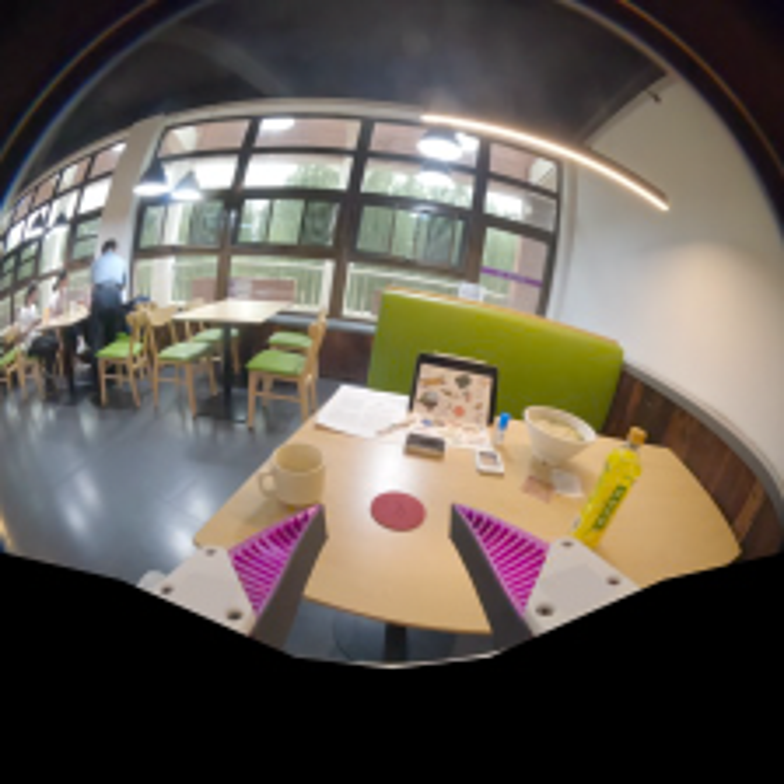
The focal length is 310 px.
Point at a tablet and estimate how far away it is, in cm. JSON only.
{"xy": [446, 386], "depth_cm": 87.9}
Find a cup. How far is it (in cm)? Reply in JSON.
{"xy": [292, 460], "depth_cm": 48.9}
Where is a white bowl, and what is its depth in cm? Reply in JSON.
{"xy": [554, 449], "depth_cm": 62.4}
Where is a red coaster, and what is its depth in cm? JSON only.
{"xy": [390, 509], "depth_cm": 47.9}
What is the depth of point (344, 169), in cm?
252.9
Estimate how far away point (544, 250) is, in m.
2.741
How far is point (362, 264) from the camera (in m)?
2.939
